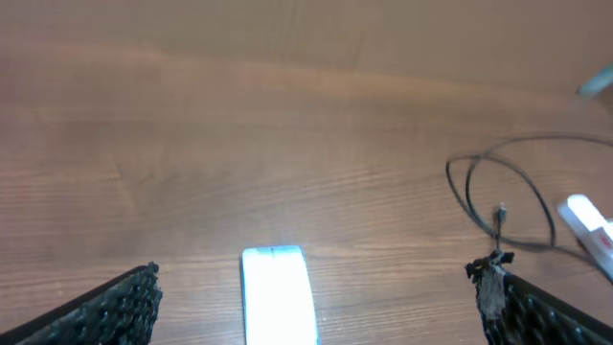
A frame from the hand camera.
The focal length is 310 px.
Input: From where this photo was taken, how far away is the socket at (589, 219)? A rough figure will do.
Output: Roughly 53 centimeters.
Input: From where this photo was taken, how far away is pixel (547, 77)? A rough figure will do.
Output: Roughly 78 centimeters.
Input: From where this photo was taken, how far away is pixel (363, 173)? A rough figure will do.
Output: Roughly 49 centimeters.
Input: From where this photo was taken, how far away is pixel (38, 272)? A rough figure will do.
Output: Roughly 31 centimeters.
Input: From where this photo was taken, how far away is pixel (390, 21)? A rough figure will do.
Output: Roughly 57 centimeters.
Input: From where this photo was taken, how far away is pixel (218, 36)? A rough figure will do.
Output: Roughly 54 centimeters.
